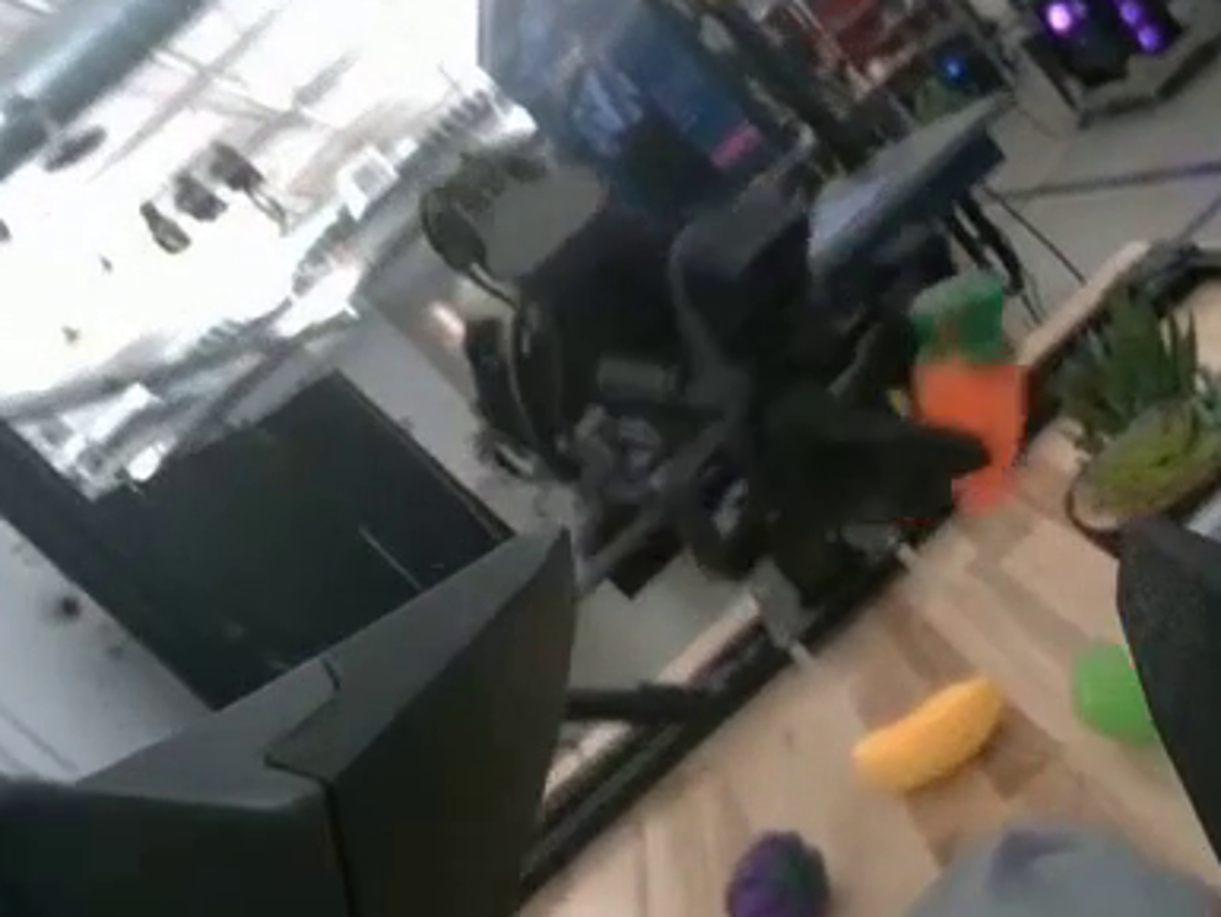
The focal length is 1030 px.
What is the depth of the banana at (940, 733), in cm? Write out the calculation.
True span ≈ 8.5 cm
Edge pixels: (866, 780), (1001, 696)
Apparent span = √((1001 - 866)² + (780 - 696)²) = 159 px
Depth = focal length × true span / apparent span = 1030 × 8.5 / 159 = 55.1 cm
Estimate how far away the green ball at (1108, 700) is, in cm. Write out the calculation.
True span ≈ 4.0 cm
Edge pixels: (1092, 650), (1122, 740)
Apparent span = √((1122 - 1092)² + (740 - 650)²) = 95 px
Depth = focal length × true span / apparent span = 1030 × 4.0 / 95 = 43.4 cm
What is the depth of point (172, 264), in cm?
397.6
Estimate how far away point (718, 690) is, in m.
0.768
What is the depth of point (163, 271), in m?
3.971
